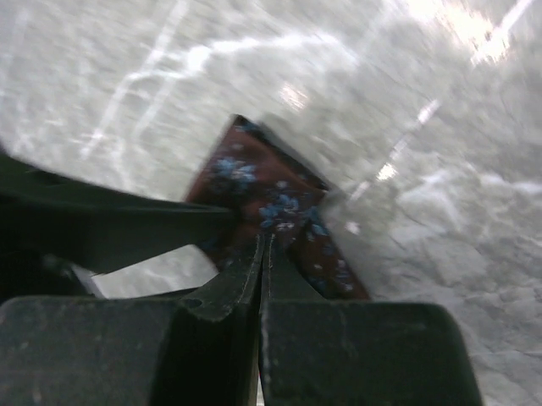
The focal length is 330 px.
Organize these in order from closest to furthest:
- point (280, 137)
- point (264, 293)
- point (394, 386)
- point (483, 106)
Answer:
point (394, 386)
point (264, 293)
point (483, 106)
point (280, 137)

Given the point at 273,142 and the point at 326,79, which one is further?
the point at 273,142

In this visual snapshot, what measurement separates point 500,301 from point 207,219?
124 mm

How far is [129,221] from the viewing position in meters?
0.136

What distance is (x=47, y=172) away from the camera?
0.405 ft

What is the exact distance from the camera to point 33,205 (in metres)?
0.112

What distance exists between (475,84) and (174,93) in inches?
6.12

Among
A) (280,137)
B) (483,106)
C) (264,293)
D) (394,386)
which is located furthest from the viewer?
(280,137)

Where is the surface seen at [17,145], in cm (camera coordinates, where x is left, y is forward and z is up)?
(29.5, 37.3, 6.3)

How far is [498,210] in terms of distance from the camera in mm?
115

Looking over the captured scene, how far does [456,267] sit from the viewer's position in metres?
0.128

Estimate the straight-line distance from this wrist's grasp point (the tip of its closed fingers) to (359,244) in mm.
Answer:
42

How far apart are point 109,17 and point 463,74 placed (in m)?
0.216

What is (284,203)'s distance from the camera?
0.487 ft

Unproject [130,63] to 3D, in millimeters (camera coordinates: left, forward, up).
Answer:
(95, 214, 90)

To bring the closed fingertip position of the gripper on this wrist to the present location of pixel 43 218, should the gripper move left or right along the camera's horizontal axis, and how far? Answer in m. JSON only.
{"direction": "left", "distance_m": 0.077}

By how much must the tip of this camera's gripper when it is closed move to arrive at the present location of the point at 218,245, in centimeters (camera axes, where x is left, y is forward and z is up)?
(2.5, 2.2, -0.4)

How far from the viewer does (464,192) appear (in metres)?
0.120

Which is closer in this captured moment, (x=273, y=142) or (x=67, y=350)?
(x=67, y=350)

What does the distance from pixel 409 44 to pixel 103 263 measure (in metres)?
0.158

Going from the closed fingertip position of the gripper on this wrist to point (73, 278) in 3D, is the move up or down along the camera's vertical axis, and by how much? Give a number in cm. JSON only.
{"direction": "down", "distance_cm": 1.8}

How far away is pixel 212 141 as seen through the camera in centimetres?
18.8

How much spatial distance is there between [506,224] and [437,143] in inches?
1.44

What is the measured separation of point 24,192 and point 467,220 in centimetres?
15.6

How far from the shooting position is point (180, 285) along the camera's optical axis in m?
0.244

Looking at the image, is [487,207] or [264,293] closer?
[264,293]

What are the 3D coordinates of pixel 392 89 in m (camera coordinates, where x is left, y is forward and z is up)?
(-0.044, 0.125, 0.042)
